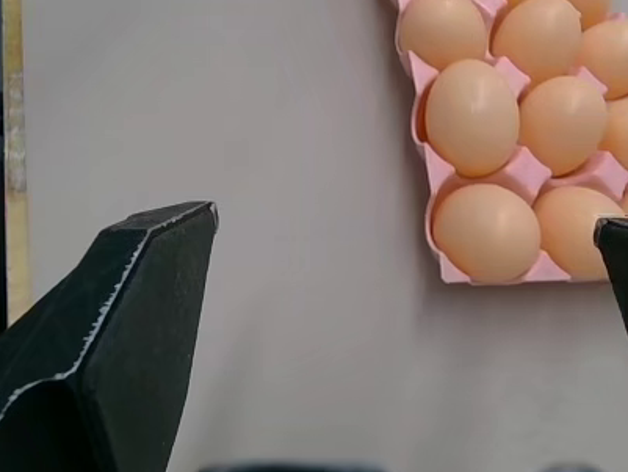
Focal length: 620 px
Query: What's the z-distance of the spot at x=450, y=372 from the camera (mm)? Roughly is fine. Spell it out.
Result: Two hundred thirty-six millimetres
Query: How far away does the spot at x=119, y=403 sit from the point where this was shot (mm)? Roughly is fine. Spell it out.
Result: Sixty-six millimetres
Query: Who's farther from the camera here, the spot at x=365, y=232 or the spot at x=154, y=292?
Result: The spot at x=365, y=232
